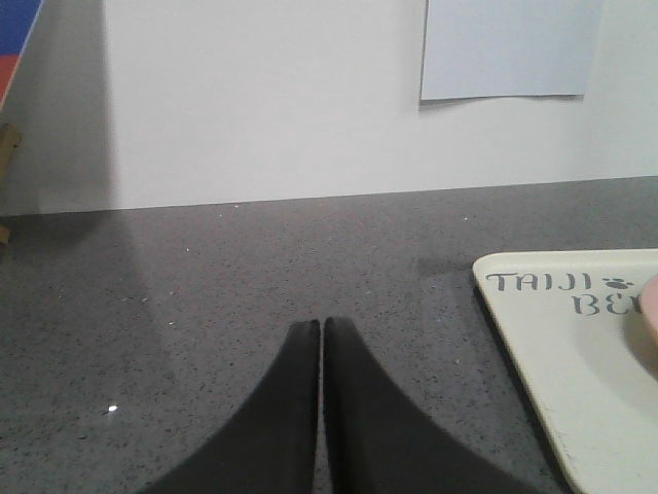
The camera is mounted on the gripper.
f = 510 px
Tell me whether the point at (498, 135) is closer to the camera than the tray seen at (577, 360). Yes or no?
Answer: no
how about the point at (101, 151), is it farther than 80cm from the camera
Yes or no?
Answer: no
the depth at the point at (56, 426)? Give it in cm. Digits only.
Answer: 28.3
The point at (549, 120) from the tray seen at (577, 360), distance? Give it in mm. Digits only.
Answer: 413
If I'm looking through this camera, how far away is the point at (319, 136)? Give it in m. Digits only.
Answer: 0.629
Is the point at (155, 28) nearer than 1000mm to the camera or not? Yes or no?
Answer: yes
